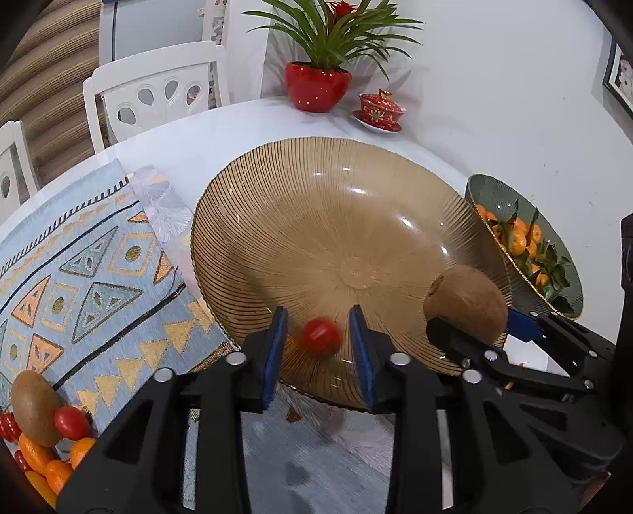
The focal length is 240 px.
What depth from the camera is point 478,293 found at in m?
0.12

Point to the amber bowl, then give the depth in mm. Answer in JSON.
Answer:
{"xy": [356, 190], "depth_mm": 271}

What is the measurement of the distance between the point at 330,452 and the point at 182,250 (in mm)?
197

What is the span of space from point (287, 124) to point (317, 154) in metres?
0.25

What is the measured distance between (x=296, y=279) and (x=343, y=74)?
0.47 m

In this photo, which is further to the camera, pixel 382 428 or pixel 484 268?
pixel 484 268

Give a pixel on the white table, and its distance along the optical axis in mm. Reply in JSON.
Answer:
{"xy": [190, 146], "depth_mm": 328}

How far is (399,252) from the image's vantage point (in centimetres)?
25.1

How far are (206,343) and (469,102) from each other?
605 millimetres

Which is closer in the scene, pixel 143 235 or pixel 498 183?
pixel 143 235

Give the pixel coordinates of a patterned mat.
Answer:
(79, 269)

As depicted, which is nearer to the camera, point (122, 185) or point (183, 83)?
point (122, 185)

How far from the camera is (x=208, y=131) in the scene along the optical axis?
1.215ft

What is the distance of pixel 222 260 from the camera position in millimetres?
167

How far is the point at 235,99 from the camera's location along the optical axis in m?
0.58

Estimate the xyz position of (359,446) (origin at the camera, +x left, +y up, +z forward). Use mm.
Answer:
(-29, -129, 124)

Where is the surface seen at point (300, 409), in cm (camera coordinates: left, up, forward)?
(1.0, -10.2, 13.5)

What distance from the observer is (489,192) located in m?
0.32

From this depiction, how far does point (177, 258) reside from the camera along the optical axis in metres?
0.19

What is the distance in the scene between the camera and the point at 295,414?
0.436ft
